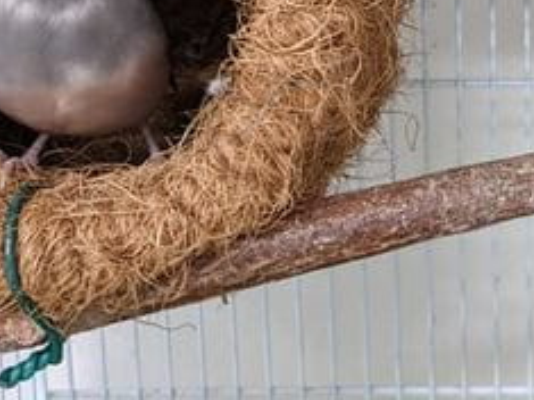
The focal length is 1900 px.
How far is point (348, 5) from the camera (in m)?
0.48
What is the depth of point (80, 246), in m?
0.47
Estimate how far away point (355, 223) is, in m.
0.48
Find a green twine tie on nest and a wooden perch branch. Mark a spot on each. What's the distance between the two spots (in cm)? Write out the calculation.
Green twine tie on nest: at (26, 301), depth ≈ 47.0 cm
Wooden perch branch: at (423, 212), depth ≈ 48.8 cm
Gap across the image ≈ 10.0 cm
Depth gap = 48.8 - 47.0 = 1.8 cm
Distance = sqrt(gap across the image^2 + depth gap^2) = sqrt(10.0^2 + 1.8^2) = 10.2 cm
